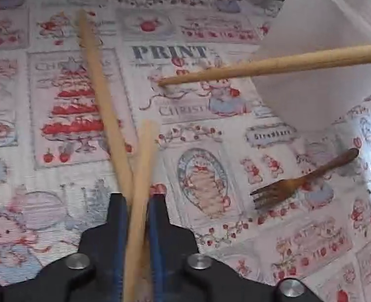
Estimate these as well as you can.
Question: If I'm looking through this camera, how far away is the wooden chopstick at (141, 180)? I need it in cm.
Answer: approx. 14 cm

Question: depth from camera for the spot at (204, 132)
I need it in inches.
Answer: approx. 7 in

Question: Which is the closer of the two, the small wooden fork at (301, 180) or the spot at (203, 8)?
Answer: the small wooden fork at (301, 180)

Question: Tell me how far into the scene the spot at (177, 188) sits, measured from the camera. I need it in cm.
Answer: approx. 15 cm

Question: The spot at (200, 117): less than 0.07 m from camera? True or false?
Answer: false

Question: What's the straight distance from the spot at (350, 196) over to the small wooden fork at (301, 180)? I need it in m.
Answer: approx. 0.05 m

